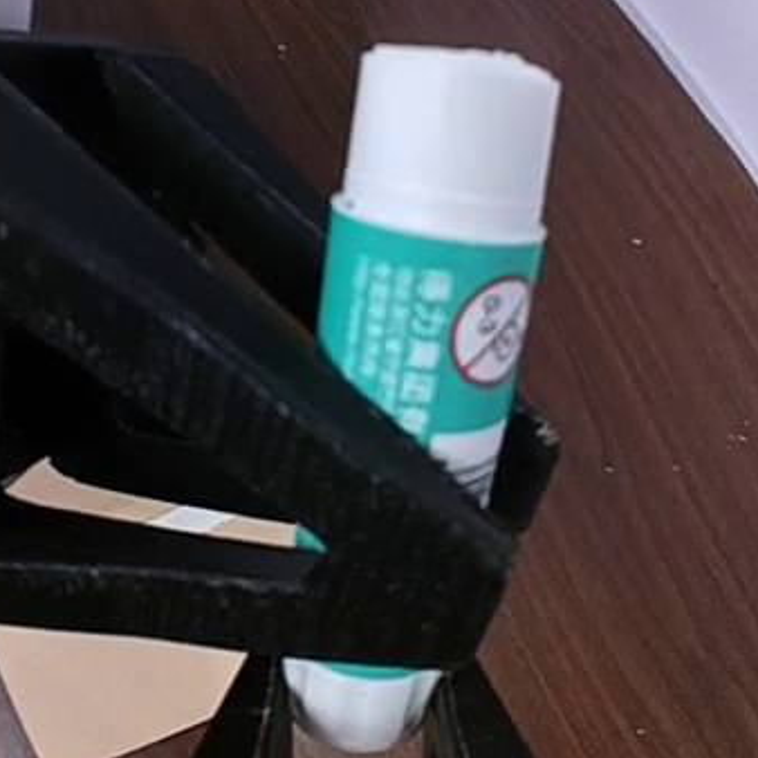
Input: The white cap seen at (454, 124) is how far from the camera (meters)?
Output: About 0.060 meters
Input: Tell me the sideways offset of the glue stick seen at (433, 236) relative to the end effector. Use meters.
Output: 0.006 meters right
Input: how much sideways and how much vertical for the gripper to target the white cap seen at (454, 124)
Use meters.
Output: 0.007 meters right; 0.074 meters up
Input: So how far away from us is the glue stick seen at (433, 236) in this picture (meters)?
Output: About 0.062 meters
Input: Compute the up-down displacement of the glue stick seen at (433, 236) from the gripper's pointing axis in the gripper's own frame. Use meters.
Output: 0.065 meters up
